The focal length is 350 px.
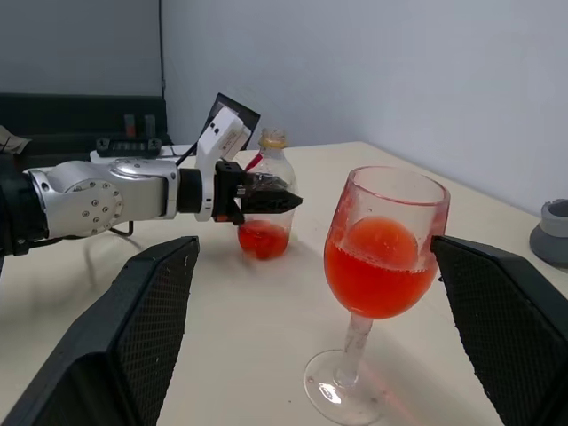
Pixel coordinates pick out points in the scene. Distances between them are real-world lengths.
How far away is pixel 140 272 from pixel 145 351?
0.016 meters

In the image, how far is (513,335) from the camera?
0.067 m

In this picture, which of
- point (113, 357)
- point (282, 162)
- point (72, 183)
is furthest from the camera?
point (282, 162)

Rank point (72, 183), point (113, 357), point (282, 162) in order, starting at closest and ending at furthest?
point (113, 357), point (72, 183), point (282, 162)

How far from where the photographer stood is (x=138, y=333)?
0.062 meters

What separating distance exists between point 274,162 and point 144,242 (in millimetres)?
194

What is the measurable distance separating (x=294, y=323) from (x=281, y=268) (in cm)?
8.6

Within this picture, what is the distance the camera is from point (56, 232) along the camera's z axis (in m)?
0.293

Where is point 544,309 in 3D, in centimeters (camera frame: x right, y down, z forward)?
(4.8, 1.7, 6.3)

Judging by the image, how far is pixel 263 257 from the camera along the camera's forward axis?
0.436 m

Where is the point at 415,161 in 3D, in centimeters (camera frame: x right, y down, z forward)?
(33.7, -12.6, 86.3)

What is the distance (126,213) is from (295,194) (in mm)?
189

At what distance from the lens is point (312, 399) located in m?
0.278

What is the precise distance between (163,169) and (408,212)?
0.249 meters

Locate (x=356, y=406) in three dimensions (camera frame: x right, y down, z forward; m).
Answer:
(0.061, 0.155, 0.277)

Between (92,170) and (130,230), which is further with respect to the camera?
(130,230)

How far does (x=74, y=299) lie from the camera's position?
337mm

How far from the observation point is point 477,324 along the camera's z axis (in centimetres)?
7.9

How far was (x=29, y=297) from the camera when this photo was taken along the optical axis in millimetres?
334

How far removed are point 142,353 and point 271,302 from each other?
0.315 meters

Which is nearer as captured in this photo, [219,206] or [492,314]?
[492,314]

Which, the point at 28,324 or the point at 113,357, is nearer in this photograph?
the point at 113,357

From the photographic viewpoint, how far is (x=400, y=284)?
0.198 metres
